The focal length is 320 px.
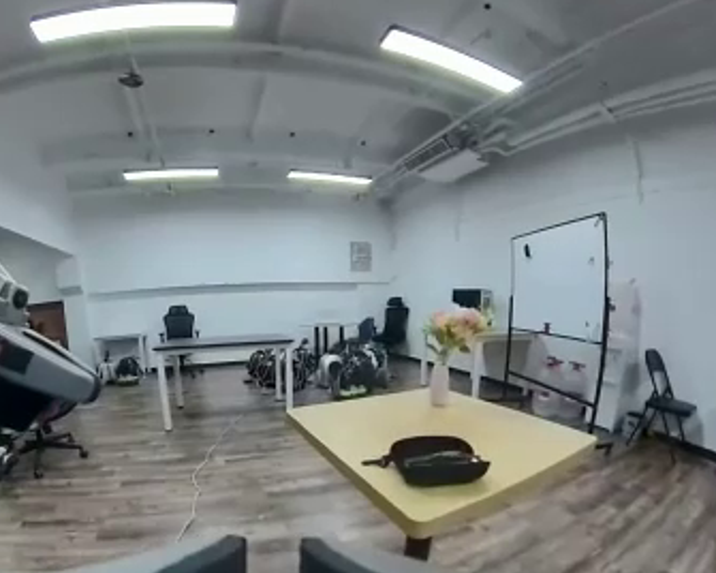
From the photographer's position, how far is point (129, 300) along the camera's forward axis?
4697mm

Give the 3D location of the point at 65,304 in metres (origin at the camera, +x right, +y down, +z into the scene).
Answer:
(-4.936, -0.007, 4.158)

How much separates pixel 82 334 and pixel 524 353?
22.300 ft

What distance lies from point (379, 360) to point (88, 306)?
16.246 feet

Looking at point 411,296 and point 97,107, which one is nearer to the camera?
point 97,107

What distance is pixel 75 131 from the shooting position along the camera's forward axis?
328.7 cm

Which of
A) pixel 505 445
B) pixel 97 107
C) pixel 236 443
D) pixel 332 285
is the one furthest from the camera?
pixel 332 285

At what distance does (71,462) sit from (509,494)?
107.11 inches

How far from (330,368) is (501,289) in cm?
252.4

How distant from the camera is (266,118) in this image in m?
4.367

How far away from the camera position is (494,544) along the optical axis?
120.2cm

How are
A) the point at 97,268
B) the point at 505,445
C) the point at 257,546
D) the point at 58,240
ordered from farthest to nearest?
the point at 97,268, the point at 58,240, the point at 257,546, the point at 505,445

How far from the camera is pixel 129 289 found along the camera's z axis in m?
4.685

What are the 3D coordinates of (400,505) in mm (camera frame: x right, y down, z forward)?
(84, 335, 439)

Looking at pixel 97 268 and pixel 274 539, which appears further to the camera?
pixel 97 268

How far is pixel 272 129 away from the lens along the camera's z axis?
183.87 inches

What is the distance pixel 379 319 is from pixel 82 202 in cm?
603.4

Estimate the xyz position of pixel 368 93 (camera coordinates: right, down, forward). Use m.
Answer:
(0.211, -2.361, 3.955)

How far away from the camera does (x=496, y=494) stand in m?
0.482

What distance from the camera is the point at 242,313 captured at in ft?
18.069

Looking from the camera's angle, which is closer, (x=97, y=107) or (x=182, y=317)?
(x=97, y=107)

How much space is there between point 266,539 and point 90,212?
5.970 meters

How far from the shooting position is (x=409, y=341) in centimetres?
618.7
